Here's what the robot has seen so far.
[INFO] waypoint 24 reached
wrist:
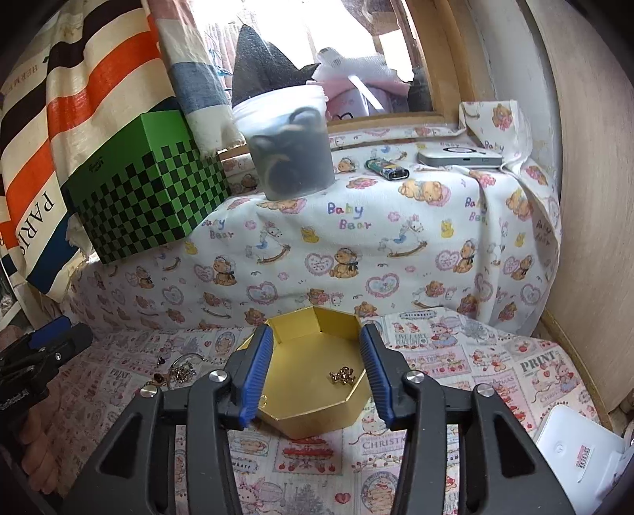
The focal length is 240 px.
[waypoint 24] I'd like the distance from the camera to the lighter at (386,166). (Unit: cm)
Around 22.5 cm
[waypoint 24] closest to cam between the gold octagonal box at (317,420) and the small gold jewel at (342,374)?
The gold octagonal box
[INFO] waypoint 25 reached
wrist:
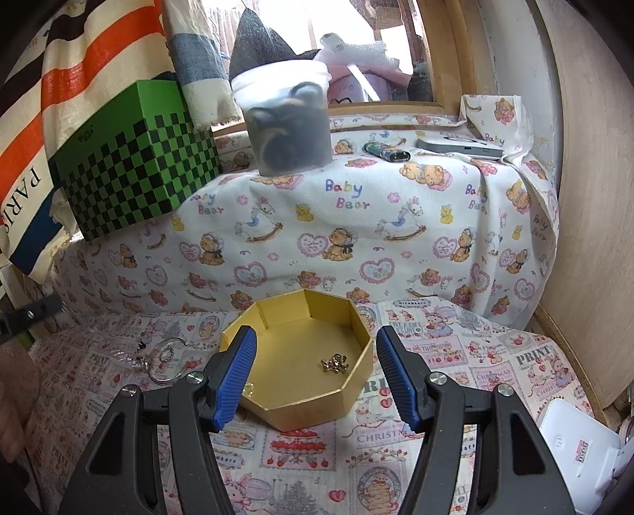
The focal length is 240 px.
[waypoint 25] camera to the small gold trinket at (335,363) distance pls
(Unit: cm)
Around 19.8 cm
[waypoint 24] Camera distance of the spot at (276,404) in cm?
Around 19.3 cm
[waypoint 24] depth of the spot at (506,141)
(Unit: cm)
Around 19.2 cm
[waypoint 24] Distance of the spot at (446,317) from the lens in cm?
Around 24.3 cm
